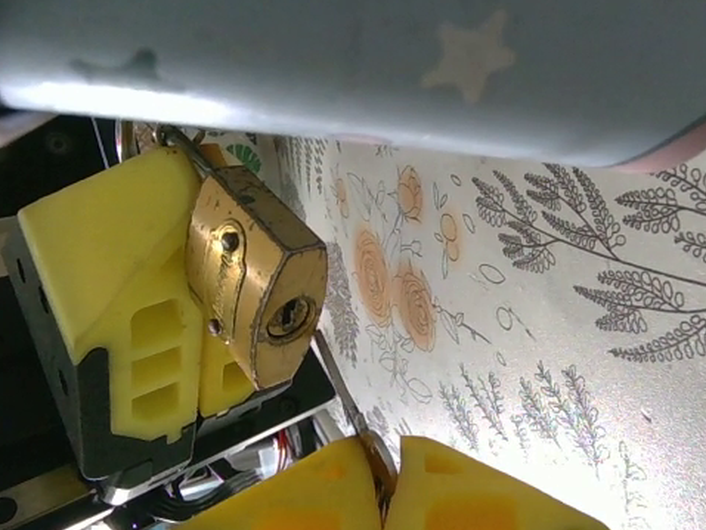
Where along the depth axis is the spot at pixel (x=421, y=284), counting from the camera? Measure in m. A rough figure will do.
0.18 meters

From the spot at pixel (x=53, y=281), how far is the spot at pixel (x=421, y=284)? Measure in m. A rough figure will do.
0.11 meters

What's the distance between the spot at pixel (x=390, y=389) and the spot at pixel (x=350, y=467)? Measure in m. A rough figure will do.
0.16 meters

